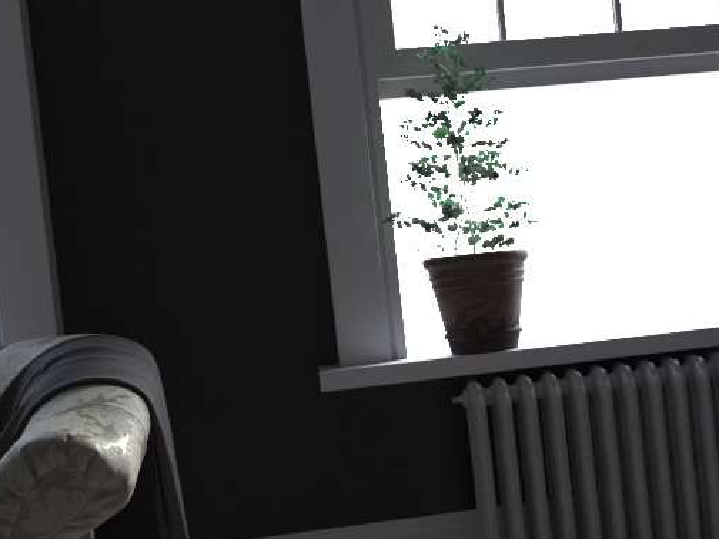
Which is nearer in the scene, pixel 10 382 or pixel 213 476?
pixel 10 382

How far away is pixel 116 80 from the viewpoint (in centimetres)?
455

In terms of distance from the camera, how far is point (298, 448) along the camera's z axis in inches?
180

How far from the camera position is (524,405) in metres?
4.23

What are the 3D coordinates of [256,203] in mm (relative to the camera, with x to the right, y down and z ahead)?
(-364, -235, 4566)

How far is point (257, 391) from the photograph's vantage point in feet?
15.0

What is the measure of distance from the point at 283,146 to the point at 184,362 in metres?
0.84

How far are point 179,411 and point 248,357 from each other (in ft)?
1.01

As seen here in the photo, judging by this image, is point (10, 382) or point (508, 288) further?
point (508, 288)

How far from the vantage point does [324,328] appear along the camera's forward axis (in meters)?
4.57

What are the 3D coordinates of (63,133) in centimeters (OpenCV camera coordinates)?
(-102, -47, 454)

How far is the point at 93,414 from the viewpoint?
3.03 meters

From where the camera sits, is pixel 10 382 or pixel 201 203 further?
pixel 201 203

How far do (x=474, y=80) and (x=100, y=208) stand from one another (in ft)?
4.54

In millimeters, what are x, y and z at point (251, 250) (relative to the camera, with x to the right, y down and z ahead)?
(-379, -68, 4562)

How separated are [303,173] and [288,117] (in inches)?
8.0

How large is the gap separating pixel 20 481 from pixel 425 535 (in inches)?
79.8

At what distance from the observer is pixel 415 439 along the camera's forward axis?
4583 mm

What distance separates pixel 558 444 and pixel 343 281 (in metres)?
0.94

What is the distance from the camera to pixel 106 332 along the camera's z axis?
4539 millimetres

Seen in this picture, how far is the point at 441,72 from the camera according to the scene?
449 centimetres
